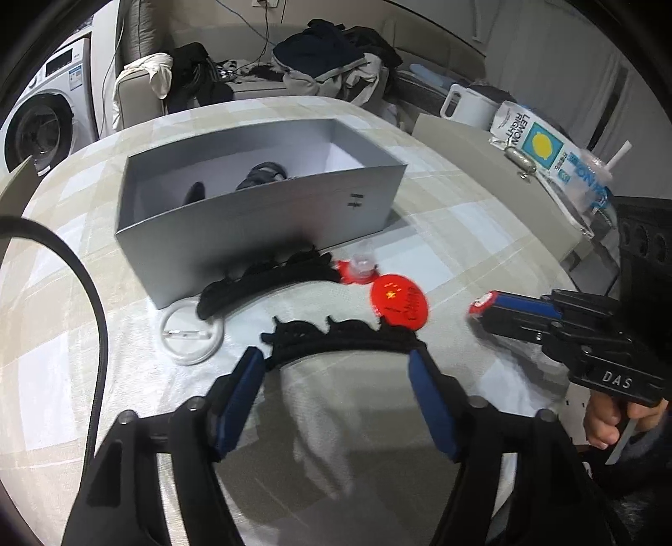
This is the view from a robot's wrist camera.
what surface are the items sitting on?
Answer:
They are on a table covered with a pale checked tablecloth.
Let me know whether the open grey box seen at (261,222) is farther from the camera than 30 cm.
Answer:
no
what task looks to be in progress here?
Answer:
It looks like small items on the table are being picked up with grippers, probably to go in the open box.
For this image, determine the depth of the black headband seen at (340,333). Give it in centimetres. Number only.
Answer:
14.3
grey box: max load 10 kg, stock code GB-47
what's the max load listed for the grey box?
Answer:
The grey box's max load is listed as 10 kg.
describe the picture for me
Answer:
A gripper's two jaws reach toward curved black pieces and round badges beside an open grey box, with a second hand-held gripper on the right and a cluttered sofa and washing machine behind.
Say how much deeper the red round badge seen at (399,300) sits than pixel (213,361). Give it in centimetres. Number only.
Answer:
4.0
